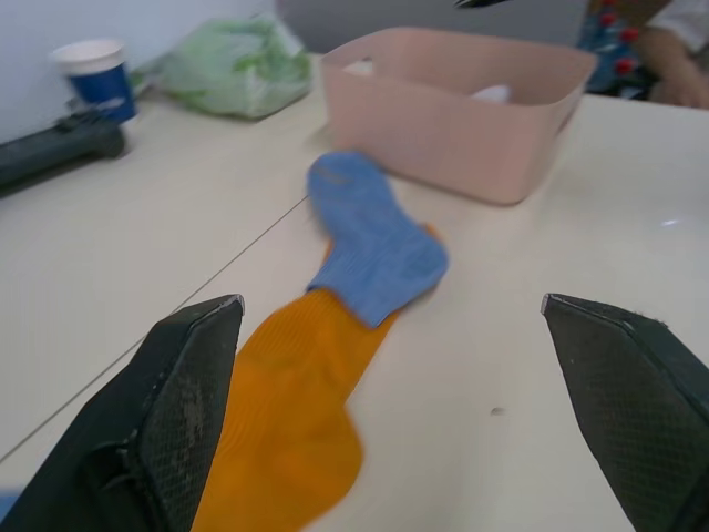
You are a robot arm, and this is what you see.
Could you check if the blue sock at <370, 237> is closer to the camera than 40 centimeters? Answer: Yes
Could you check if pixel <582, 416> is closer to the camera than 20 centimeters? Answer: Yes
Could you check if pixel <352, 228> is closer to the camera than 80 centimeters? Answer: Yes
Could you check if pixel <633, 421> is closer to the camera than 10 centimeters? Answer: Yes
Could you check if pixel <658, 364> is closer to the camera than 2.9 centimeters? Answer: No
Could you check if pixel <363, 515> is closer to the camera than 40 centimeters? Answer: Yes
